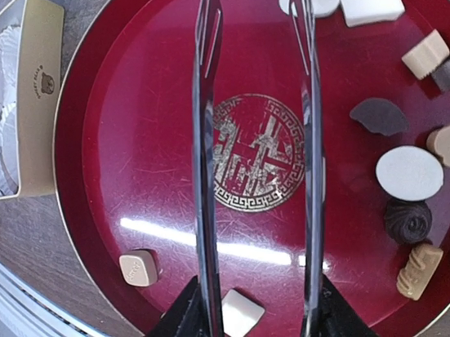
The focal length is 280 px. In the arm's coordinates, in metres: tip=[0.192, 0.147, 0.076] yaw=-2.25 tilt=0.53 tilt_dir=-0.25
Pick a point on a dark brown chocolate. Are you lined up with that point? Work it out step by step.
Dark brown chocolate: at (407, 219)
Spot straight below the gripper: (285, 238)
Gap right in the picture ≈ 0.068 m
Gap up in the picture ≈ 0.015 m
Picture right, in the arm's axes = (cos(yaw), sin(yaw)) = (cos(-2.25), sin(-2.25)) = (-0.628, -0.778)
Picture up, in the arm's axes = (-sin(yaw), cos(yaw)) = (0.778, -0.628)
Move = gap right × picture right + gap up × picture up = 0.068 × (-0.628, -0.778) + 0.015 × (0.778, -0.628) = (-0.031, -0.062) m
New position = tip + move = (0.192, 0.147) + (-0.031, -0.062) = (0.161, 0.085) m
Distance to move = √((-0.031)² + (-0.062)²) = 0.069 m
Lined up (within 0.02 m)? 0.069 ≥ 0.02, so no
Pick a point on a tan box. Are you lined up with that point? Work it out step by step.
Tan box: at (39, 16)
Spot straight below the gripper: (285, 238)
Gap right in the picture ≈ -0.211 m
Gap up in the picture ≈ 0.177 m
Picture right, in the arm's axes = (cos(yaw), sin(yaw)) = (cos(-2.25), sin(-2.25)) = (-0.628, -0.778)
Picture up, in the arm's axes = (-sin(yaw), cos(yaw)) = (0.778, -0.628)
Move = gap right × picture right + gap up × picture up = -0.211 × (-0.628, -0.778) + 0.177 × (0.778, -0.628) = (0.270, 0.053) m
New position = tip + move = (0.192, 0.147) + (0.270, 0.053) = (0.462, 0.200) m
Distance to move = √(0.270² + 0.053²) = 0.275 m
Lined up (within 0.02 m)? 0.275 ≥ 0.02, so no
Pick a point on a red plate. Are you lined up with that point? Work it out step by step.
Red plate: at (124, 126)
Spot straight below the gripper: (285, 238)
Gap right in the picture ≈ -0.113 m
Gap up in the picture ≈ 0.072 m
Picture right, in the arm's axes = (cos(yaw), sin(yaw)) = (cos(-2.25), sin(-2.25)) = (-0.628, -0.778)
Picture up, in the arm's axes = (-sin(yaw), cos(yaw)) = (0.778, -0.628)
Move = gap right × picture right + gap up × picture up = -0.113 × (-0.628, -0.778) + 0.072 × (0.778, -0.628) = (0.127, 0.043) m
New position = tip + move = (0.192, 0.147) + (0.127, 0.043) = (0.319, 0.190) m
Distance to move = √(0.127² + 0.043²) = 0.134 m
Lined up (within 0.02 m)? 0.134 ≥ 0.02, so no
